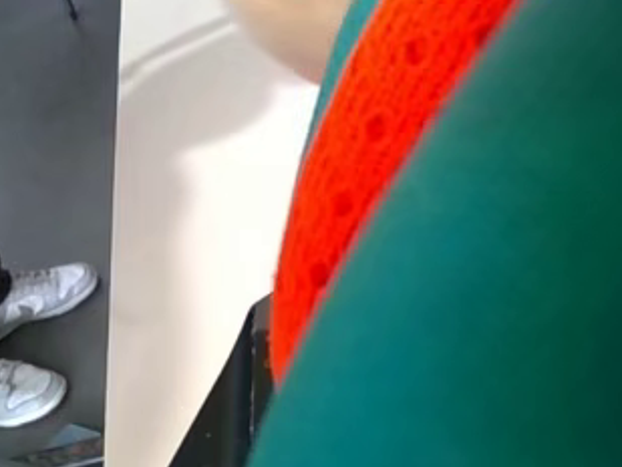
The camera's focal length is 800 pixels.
[INFO] real distance the surface at (484, 391) to the surface at (184, 304) (cm): 26.4
[INFO] viewer distance to the surface at (461, 107) (cm): 5.3
[INFO] the surface at (484, 391) depth (from camera) (cm): 5.0
[INFO] greater camera distance (the surface at (484, 449), the surface at (184, 304)): surface at (184, 304)
[INFO] the surface at (566, 447) distance from viewpoint (cm): 5.0
[INFO] the surface at (550, 417) z-depth (cm): 5.0
[INFO] depth of the surface at (506, 160) (cm): 5.0
